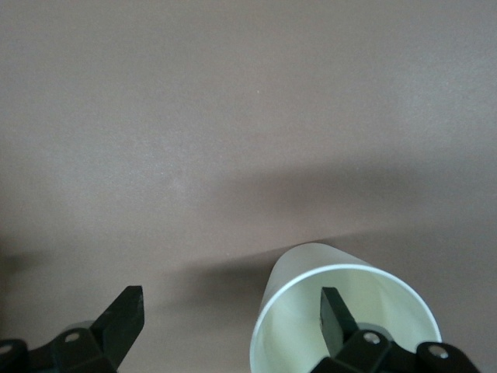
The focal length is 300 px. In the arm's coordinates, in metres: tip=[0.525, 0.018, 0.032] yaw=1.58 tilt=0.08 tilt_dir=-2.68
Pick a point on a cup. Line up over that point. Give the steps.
Cup: pixel (287, 343)
Spot straight below the gripper: (238, 280)
Error right in the picture: about 0.032 m
Error up in the picture: about -0.031 m
Picture right, in the arm's axes = (cos(yaw), sin(yaw)) = (cos(1.58), sin(1.58)) = (-0.009, 1.000)
Picture up, in the arm's axes = (-sin(yaw), cos(yaw)) = (-1.000, -0.009)
Move = error right * picture right + error up * picture up = 0.032 * (-0.009, 1.000) + (-0.031) * (-1.000, -0.009) = (0.031, 0.032) m
Target = tip + move = (0.525, 0.018) + (0.031, 0.032) = (0.556, 0.050) m
Length of the move = sqrt(0.031^2 + 0.032^2) = 0.045 m
Lined up before the move (within 0.02 m)? 0.045 >= 0.02, so no
